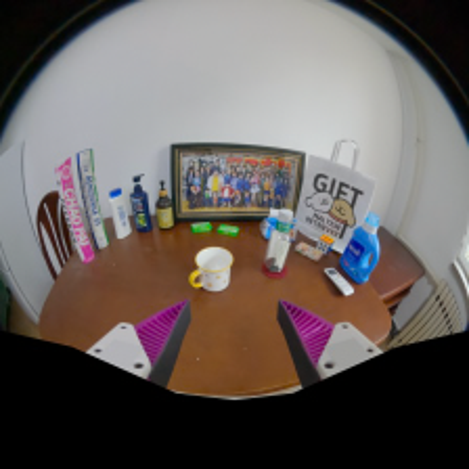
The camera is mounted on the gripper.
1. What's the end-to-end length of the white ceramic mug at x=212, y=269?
I'd guess 12.2 centimeters.
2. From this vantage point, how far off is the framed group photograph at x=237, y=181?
77.1 centimeters, roughly.
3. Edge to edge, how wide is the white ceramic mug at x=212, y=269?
Close to 7.8 centimeters.
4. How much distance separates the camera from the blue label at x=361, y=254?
51.3 centimeters or so.
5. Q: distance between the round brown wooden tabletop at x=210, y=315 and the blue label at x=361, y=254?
My estimate is 51.6 centimeters.
